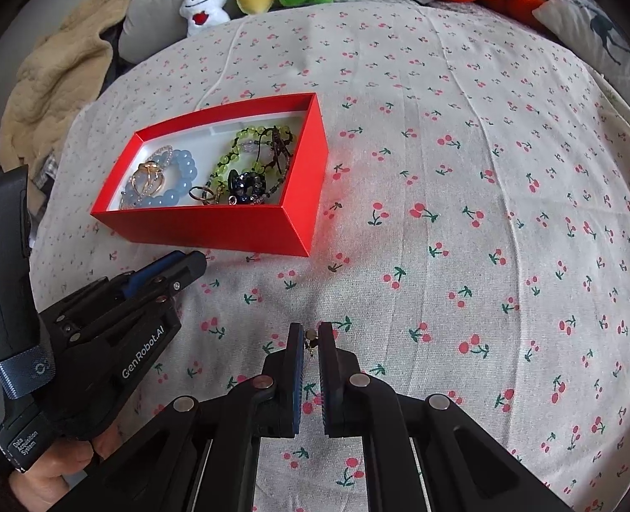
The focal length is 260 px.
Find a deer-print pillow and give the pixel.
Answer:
(595, 27)

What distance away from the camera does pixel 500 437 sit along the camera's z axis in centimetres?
8.8

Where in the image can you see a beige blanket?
(55, 86)

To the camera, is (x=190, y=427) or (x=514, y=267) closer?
(x=190, y=427)

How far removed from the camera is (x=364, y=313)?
0.135 metres

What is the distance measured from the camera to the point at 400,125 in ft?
0.607

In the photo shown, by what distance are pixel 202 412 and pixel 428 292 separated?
0.123 meters

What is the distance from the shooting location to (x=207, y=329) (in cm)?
15.3

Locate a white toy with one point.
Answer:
(204, 7)

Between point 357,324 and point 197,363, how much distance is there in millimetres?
106

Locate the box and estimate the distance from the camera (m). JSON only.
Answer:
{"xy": [219, 229], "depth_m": 0.143}

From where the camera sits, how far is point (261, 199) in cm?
13.1

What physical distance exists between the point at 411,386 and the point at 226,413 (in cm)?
9.7

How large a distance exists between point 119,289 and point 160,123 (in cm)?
14.7

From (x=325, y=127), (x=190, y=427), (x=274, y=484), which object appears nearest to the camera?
(x=190, y=427)

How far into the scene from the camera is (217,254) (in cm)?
17.3

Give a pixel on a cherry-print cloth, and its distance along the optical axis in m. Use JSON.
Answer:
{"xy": [465, 233], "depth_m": 0.140}

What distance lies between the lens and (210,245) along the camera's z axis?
0.170m

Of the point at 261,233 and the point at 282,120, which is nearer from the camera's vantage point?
the point at 261,233

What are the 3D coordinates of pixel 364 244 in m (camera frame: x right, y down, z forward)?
(0.029, -0.007, 0.150)

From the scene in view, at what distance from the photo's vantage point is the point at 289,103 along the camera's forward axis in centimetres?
15.3

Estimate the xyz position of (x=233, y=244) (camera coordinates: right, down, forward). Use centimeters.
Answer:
(-5.3, -0.8, 16.2)
